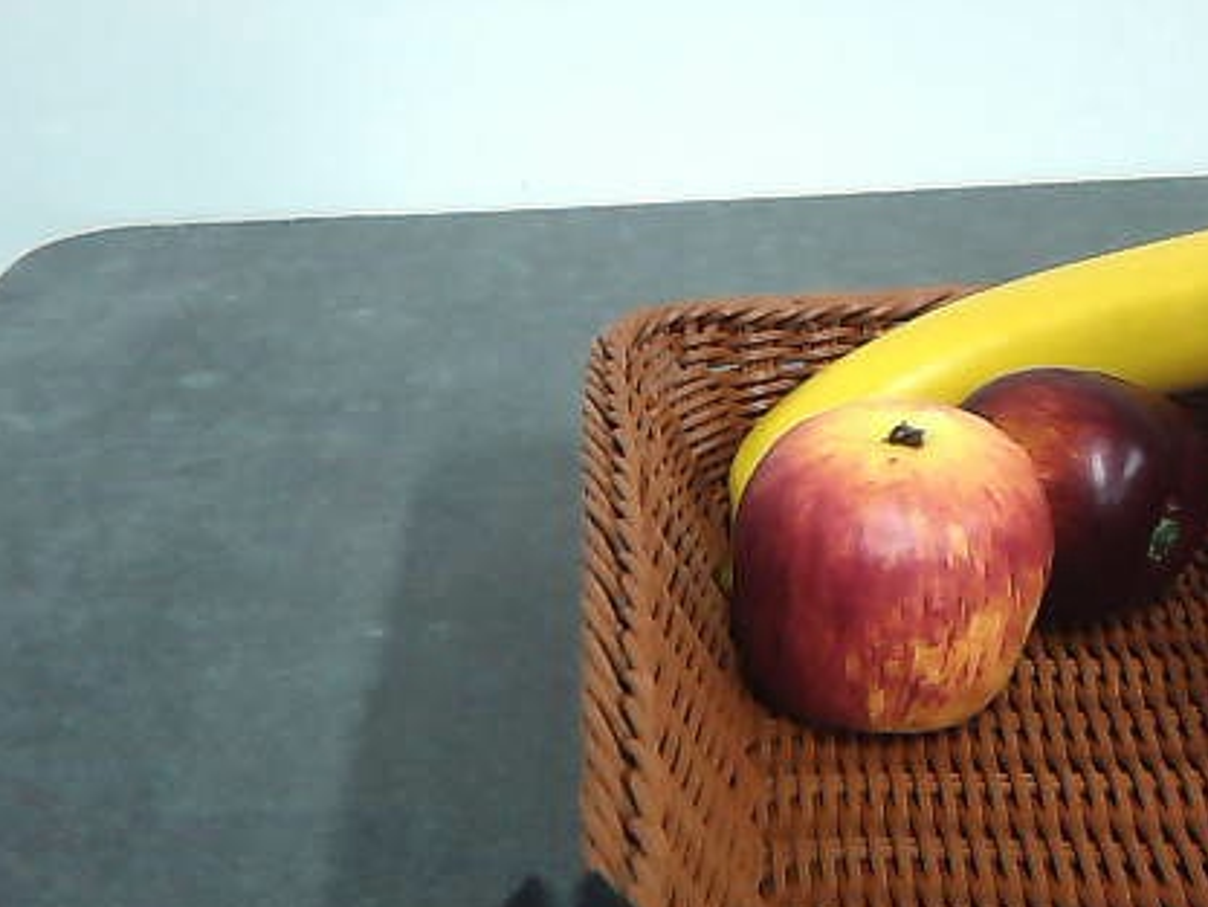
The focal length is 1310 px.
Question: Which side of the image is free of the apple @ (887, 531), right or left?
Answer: Left.

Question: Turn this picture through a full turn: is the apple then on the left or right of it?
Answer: Right.

